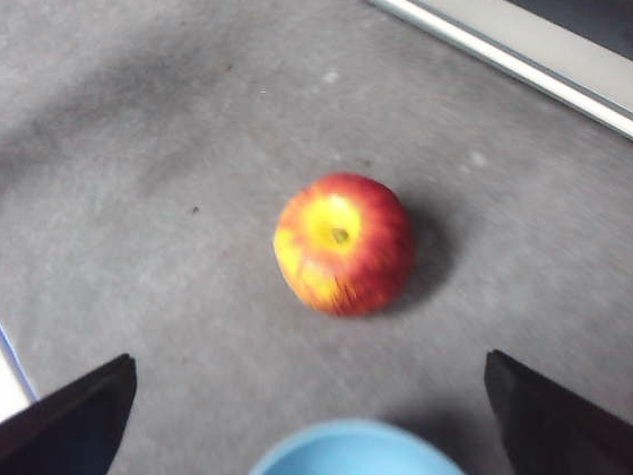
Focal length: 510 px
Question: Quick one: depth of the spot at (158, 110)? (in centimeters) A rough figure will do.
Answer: approximately 40 cm

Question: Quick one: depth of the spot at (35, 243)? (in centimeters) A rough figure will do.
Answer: approximately 37 cm

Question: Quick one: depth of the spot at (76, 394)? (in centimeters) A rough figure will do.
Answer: approximately 10 cm

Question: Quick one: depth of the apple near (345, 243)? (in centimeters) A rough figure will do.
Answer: approximately 25 cm

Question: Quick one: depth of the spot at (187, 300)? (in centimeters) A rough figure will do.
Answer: approximately 32 cm

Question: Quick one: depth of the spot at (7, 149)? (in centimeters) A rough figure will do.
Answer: approximately 42 cm

